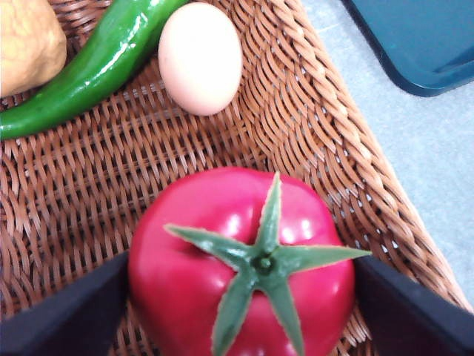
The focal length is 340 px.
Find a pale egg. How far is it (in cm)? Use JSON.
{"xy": [200, 58], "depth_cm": 16.3}
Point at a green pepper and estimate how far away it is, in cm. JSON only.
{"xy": [89, 63], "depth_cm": 17.6}
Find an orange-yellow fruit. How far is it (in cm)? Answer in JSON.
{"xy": [26, 41], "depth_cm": 14.9}
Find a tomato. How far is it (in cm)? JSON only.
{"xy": [241, 263], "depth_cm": 9.3}
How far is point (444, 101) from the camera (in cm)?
21.6
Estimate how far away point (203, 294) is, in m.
0.093
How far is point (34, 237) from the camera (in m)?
0.171
